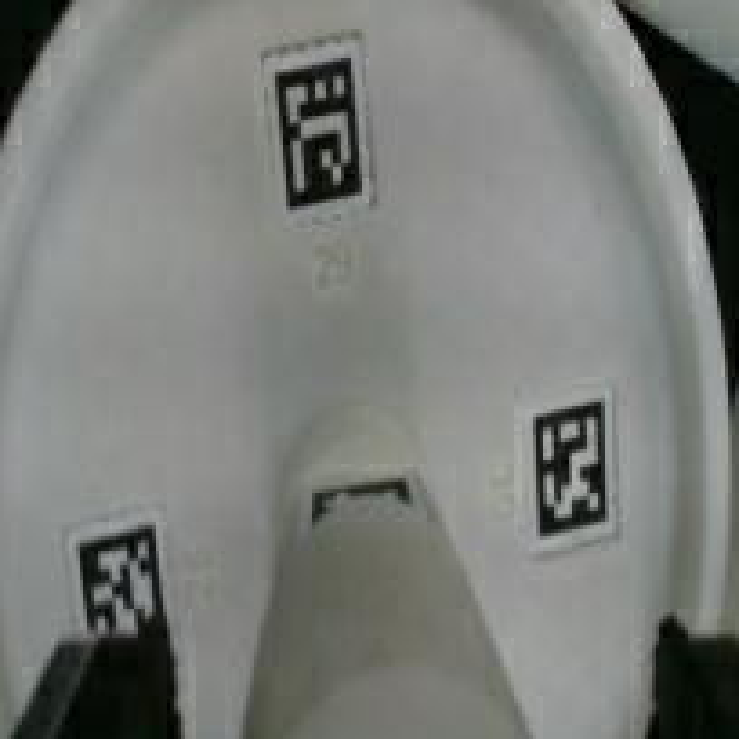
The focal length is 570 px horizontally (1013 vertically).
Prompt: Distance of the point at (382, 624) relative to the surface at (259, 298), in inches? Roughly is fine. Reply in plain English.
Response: ~4 inches

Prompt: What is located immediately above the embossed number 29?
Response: A black-and-white fiducial marker

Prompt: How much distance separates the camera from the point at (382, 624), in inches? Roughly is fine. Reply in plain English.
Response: That's 3 inches.

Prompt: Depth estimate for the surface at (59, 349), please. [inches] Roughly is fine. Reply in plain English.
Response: I'd estimate 6 inches.

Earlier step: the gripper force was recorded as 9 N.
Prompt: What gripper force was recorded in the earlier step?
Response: The recorded gripper force was 9 N.

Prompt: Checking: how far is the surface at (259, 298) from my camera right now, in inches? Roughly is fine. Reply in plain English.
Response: Somewhere near 6 inches.

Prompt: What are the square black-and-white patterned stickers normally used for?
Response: Visual identification and position tracking

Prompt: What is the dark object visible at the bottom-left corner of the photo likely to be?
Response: A gripper finger

